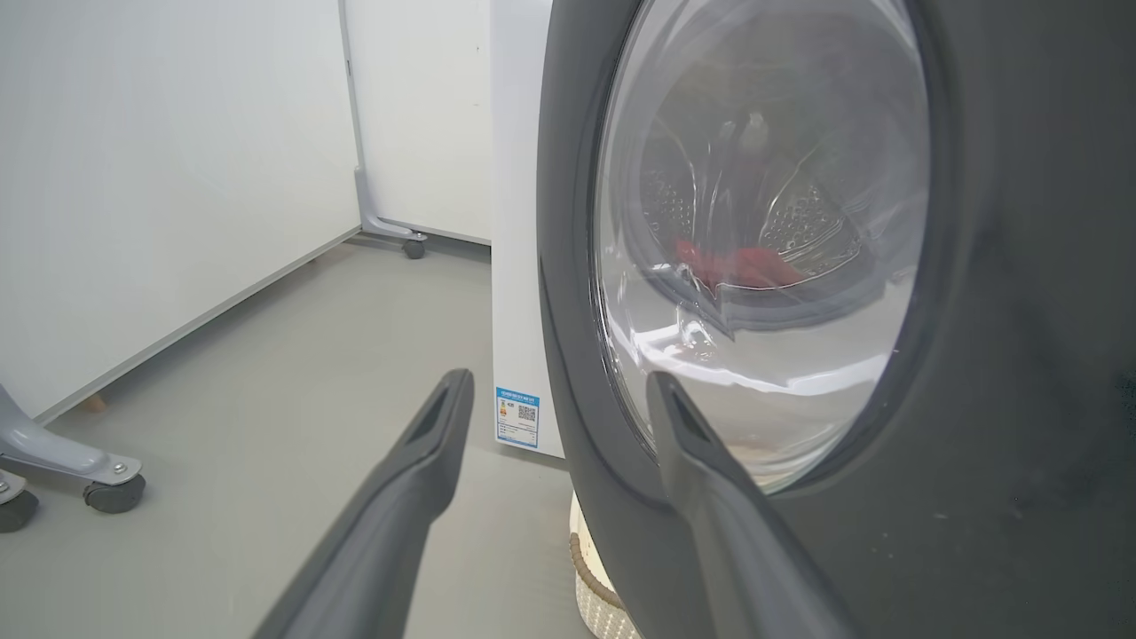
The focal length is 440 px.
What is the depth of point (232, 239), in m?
0.817
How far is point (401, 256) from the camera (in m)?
1.175
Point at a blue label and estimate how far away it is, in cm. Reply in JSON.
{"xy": [517, 418], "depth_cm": 60.0}
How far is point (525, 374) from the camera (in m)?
0.558
